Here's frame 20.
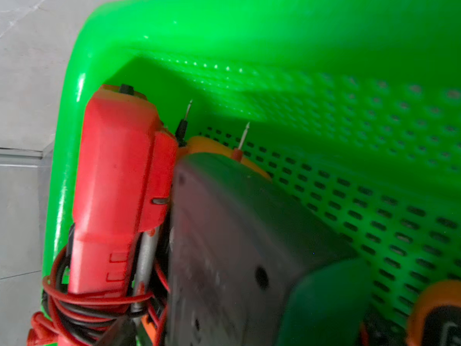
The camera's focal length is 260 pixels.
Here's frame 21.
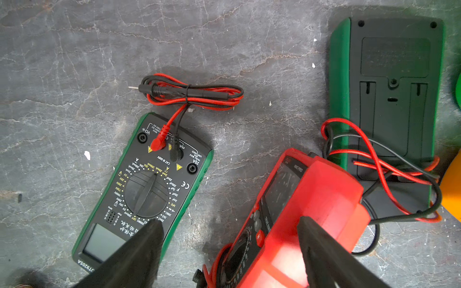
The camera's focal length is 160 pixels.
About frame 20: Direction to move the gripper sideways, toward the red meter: left.
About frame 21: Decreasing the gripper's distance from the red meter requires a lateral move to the right.
